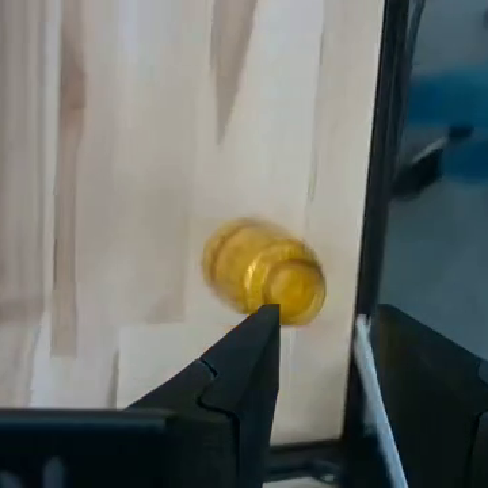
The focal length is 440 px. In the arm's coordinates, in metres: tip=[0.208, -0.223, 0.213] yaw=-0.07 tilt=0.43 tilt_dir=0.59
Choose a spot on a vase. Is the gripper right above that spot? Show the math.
Vase: pixel (262, 271)
Going straight down, the gripper lands at: (202, 248)
Gap right in the image ≈ 0.021 m
Gap up in the image ≈ -0.007 m
Image right, in the arm's axes = (cos(yaw), sin(yaw)) = (cos(-0.07), sin(-0.07)) = (0.998, -0.070)
Image up, in the arm's axes = (-sin(yaw), cos(yaw)) = (0.070, 0.998)
Move = gap right * image right + gap up * image up = 0.021 * (0.998, -0.070) + (-0.007) * (0.070, 0.998) = (0.020, -0.008) m
Target = tip + move = (0.208, -0.223) + (0.020, -0.008) = (0.228, -0.231) m
Distance to move = sqrt(0.020^2 + (-0.008)^2) = 0.022 m
Lined up (within 0.02 m)? 0.022 >= 0.02, so no
